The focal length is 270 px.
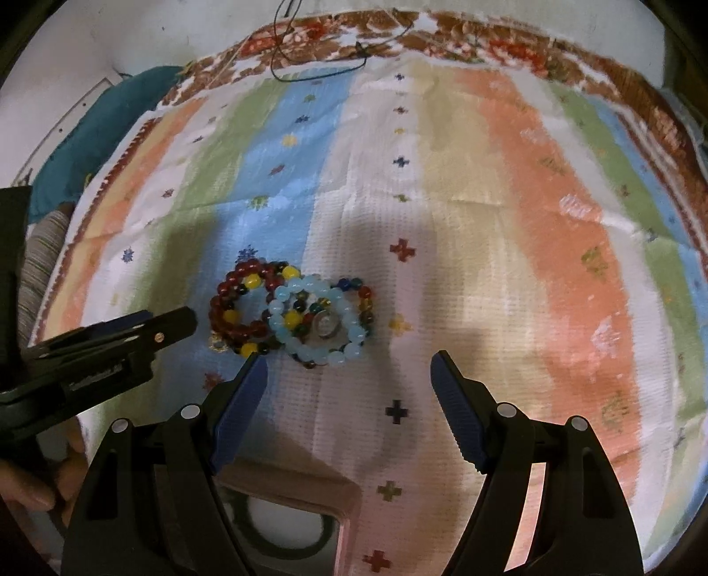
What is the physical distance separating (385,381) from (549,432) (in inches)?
4.44

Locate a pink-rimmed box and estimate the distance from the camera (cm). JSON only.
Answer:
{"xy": [305, 496], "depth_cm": 10.2}

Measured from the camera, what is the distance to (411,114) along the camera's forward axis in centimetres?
29.0

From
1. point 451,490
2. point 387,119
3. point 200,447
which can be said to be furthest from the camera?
point 387,119

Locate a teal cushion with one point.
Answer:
[111, 115]

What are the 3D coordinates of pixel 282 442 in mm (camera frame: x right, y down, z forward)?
(-49, 105, 162)

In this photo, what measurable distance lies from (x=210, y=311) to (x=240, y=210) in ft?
0.361

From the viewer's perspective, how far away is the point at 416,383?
16.3 centimetres

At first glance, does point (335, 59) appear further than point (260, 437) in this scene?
Yes

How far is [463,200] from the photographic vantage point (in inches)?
8.59

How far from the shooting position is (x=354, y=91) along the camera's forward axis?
0.336 meters

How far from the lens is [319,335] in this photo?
0.619ft

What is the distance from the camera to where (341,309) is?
186mm

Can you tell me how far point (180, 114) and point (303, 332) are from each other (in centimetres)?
62.0

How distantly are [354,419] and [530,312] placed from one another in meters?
0.147

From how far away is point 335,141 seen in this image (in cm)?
28.1

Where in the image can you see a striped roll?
[42,248]

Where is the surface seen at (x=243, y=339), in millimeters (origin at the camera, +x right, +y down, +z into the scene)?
(-83, 37, 194)

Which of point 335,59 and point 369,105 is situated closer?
point 369,105

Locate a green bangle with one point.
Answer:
(283, 545)

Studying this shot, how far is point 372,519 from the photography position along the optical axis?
0.129 metres
